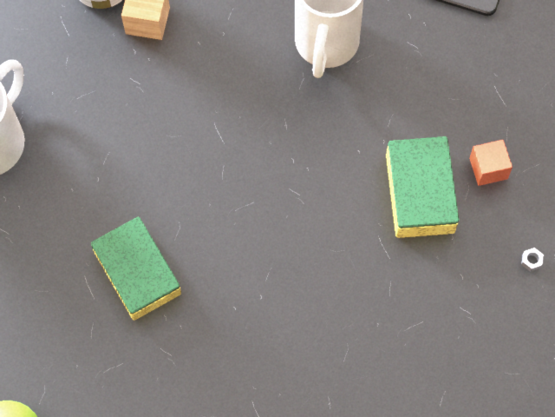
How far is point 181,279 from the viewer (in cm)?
136.6

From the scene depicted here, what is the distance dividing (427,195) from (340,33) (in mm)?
188

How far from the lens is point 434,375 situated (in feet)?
4.356

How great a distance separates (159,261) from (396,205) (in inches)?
9.59

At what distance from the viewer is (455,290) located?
1359 millimetres

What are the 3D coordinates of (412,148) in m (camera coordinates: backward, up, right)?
(-1.377, 0.060, 0.137)

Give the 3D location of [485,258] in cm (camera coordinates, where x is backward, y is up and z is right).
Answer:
(-137.1, -5.0, 21.0)

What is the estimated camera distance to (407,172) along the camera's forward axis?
136.8 centimetres

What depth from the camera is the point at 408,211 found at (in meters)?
1.353

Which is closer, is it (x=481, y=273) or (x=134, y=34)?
(x=481, y=273)

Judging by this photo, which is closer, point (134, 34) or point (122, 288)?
point (122, 288)

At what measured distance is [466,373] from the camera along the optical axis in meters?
1.328

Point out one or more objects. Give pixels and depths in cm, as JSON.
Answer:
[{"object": "cube", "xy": [491, 162], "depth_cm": 137.4}, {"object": "block", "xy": [146, 17], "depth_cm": 142.8}]

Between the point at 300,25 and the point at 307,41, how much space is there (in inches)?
0.83

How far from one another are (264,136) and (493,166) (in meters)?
0.240

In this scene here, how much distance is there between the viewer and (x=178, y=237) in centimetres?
138.2

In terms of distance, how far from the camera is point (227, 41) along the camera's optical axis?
1462 mm
